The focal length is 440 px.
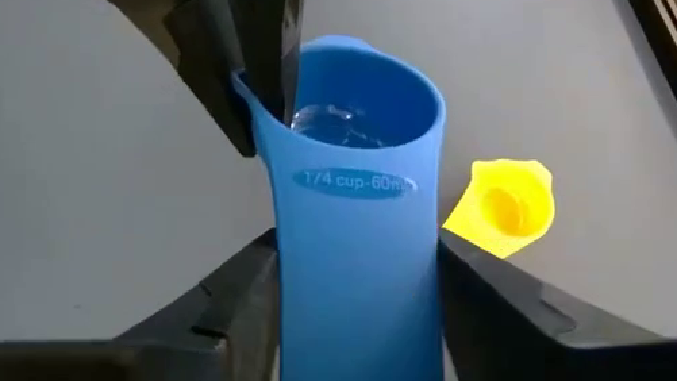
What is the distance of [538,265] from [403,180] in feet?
0.822

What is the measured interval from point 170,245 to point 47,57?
0.175 m

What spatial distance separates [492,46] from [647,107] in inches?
5.64

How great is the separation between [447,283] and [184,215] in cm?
22.5

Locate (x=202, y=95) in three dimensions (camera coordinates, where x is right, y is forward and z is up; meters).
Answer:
(-0.042, 0.133, 0.029)

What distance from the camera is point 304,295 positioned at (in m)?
0.088

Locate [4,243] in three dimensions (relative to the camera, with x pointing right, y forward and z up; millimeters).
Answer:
(-202, 258, -32)

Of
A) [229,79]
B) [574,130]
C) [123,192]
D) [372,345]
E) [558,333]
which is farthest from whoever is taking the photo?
[574,130]

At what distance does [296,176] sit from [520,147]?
0.964 ft

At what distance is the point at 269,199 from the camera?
0.297m

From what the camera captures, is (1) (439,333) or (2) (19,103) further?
(2) (19,103)

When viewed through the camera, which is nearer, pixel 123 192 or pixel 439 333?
pixel 439 333

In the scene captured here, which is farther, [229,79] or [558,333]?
[229,79]

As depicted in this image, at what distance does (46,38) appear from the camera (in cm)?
31.7

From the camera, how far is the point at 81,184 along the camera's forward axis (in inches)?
11.00

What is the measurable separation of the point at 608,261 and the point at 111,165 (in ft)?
1.155

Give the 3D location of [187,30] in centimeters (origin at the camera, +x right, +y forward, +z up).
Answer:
(-4.1, 11.8, 4.4)

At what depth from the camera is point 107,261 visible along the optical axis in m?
0.264

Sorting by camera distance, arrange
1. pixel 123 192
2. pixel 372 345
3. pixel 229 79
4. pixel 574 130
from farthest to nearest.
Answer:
pixel 574 130
pixel 123 192
pixel 229 79
pixel 372 345

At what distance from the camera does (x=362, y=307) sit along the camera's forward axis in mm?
89

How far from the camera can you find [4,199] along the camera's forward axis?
0.268m

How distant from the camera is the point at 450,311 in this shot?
0.094 metres

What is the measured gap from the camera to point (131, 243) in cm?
27.0
